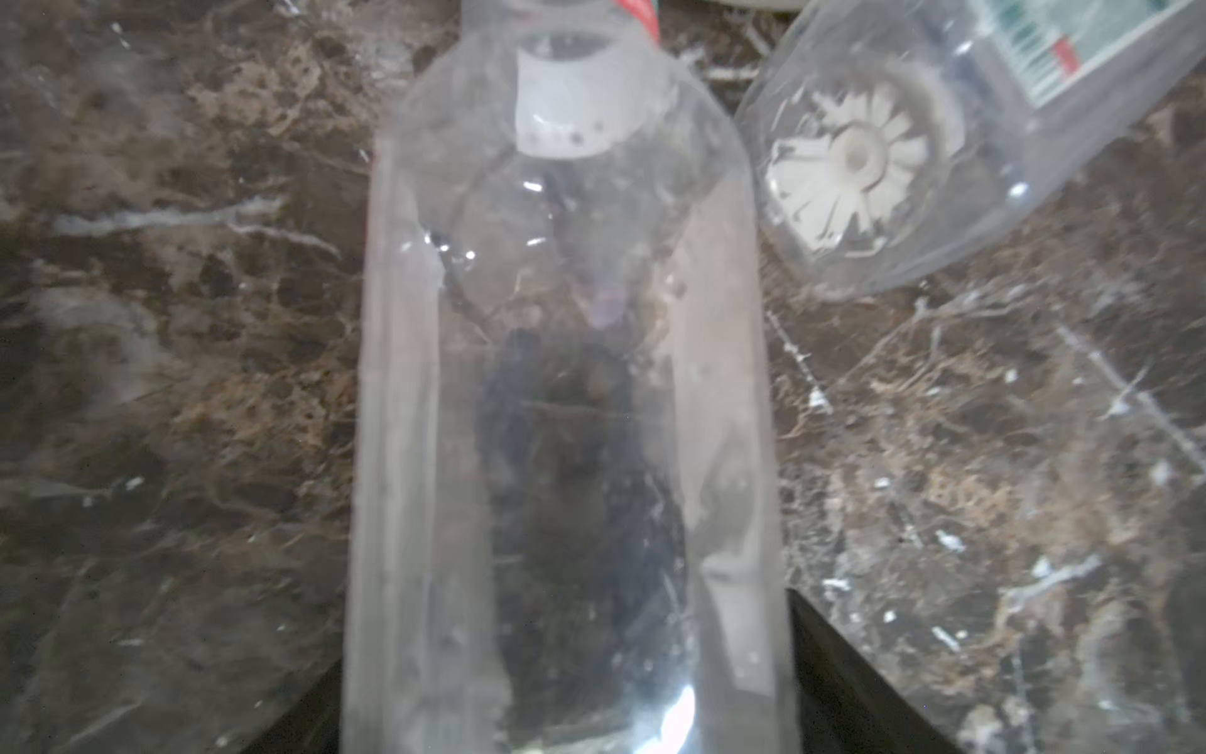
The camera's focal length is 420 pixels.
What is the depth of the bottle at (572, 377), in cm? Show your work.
Real size ≈ 11.1 cm
Edges: (360, 377), (766, 377)
Apparent size = 766 − 360 = 406 px
Depth = focal length × real size ÷ apparent size = 420 × 11.1 ÷ 406 = 11.5 cm
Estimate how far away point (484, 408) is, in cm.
11.1
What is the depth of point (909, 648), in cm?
12.5
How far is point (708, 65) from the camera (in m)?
0.131
